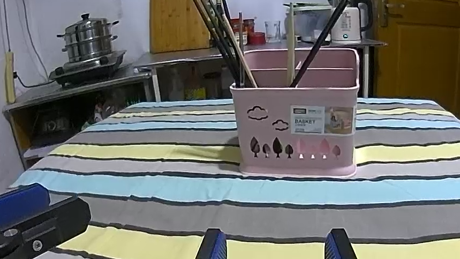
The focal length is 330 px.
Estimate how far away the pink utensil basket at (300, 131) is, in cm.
37.4
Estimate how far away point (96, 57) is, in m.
1.29
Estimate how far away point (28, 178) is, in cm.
41.0
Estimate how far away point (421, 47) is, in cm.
168.9
